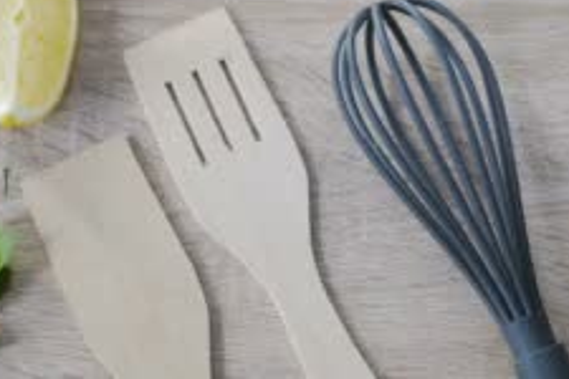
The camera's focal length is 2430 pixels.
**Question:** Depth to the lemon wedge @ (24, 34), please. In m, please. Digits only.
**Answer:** 1.039

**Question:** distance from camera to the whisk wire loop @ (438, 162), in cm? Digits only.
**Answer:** 102.7

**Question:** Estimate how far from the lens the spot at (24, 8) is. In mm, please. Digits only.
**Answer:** 1044

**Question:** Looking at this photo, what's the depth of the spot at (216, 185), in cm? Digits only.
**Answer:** 103.8

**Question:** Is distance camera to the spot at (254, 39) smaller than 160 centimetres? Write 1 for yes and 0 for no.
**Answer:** 1

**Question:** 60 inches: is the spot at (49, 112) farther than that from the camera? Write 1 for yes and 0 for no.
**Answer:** 0

